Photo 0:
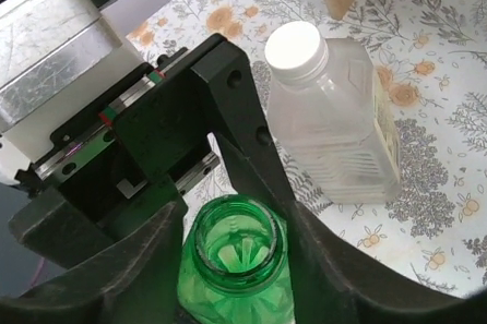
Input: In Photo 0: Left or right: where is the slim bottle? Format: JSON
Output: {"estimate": "right"}
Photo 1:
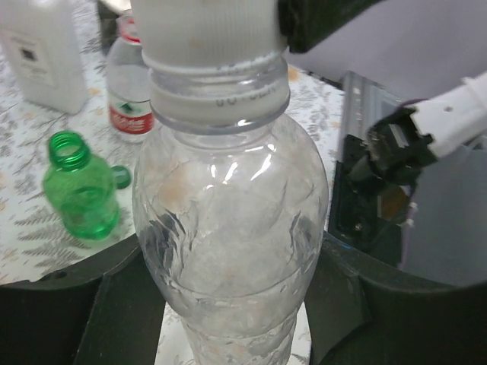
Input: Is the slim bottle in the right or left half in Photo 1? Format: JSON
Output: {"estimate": "left"}
